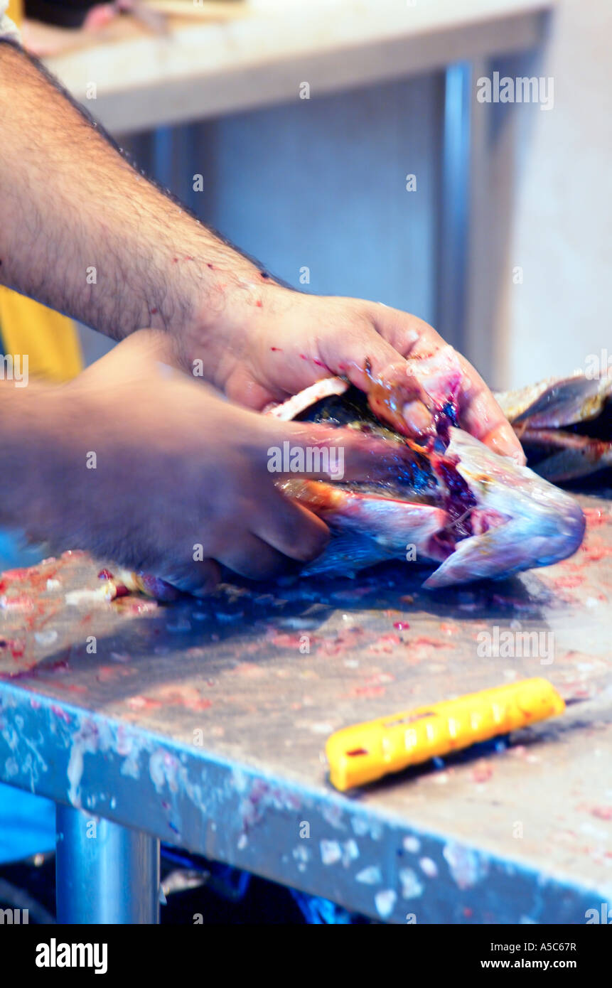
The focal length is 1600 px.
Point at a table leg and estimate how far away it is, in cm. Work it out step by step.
Pixel: (104, 871)
Edge pixels: (55, 809), (148, 922)
Span in the image = √((148 - 55)² + (922 - 809)²) = 146 px
Physical span ≈ 7.9 cm
Depth = focal length · physical span / span in the image = 1600 · 7.9 / 146 = 86.6 cm
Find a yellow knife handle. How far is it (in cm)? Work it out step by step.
Pixel: (436, 731)
Edge pixels: (329, 765), (556, 691)
Span in the image = √((556 - 329)² + (765 - 691)²) = 239 px
Physical span ≈ 11.6 cm
Depth = focal length · physical span / span in the image = 1600 · 11.6 / 239 = 77.7 cm
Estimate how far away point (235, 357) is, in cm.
116.1
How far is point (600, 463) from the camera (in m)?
1.169
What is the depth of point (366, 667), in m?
0.872
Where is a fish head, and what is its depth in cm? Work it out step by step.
Pixel: (505, 517)
Edge pixels: (450, 430), (543, 564)
Span in the image = √((543 - 450)² + (564 - 430)²) = 163 px
Physical span ≈ 9.8 cm
Depth = focal length · physical span / span in the image = 1600 · 9.8 / 163 = 96.2 cm
